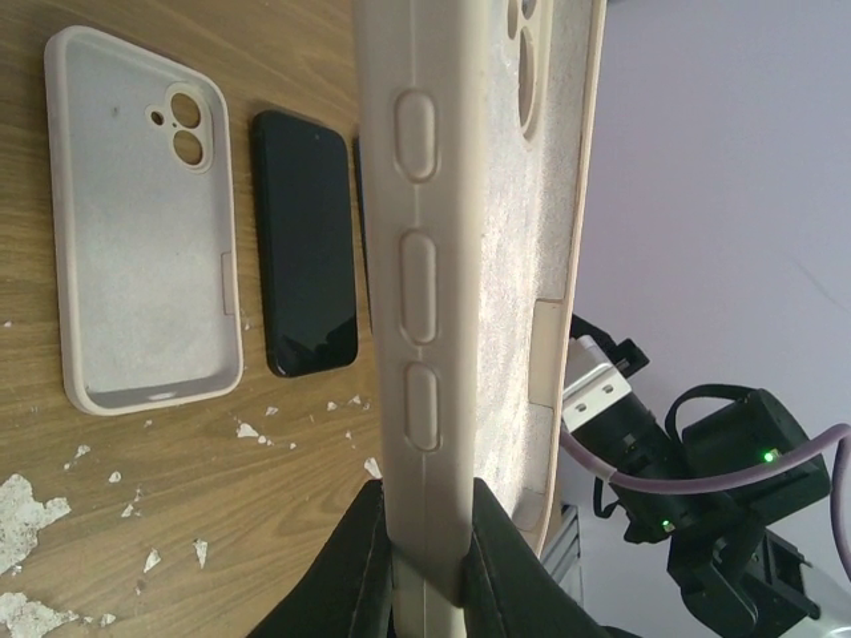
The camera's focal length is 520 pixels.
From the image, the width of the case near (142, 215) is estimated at 3.1 inches.
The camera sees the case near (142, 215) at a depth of 8.7 inches.
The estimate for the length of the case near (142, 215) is 5.9 inches.
